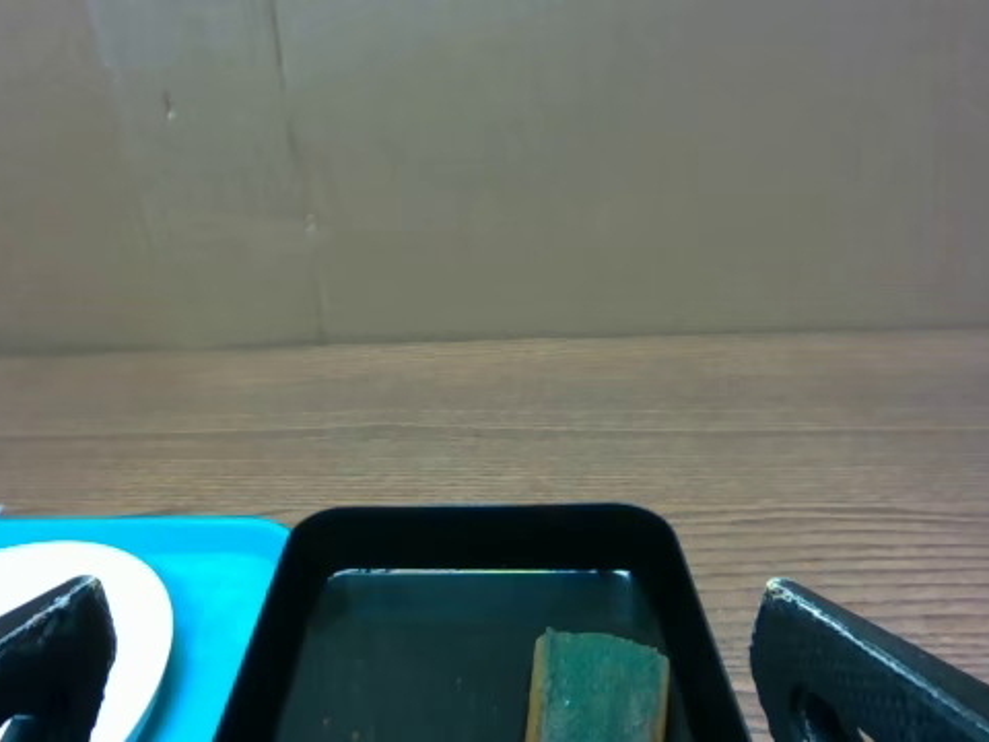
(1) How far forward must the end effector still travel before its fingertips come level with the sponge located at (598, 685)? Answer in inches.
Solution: 4.4 in
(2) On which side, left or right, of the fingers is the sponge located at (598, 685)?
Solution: right
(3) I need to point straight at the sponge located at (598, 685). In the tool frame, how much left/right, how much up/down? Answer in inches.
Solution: right: 2.6 in / down: 5.8 in
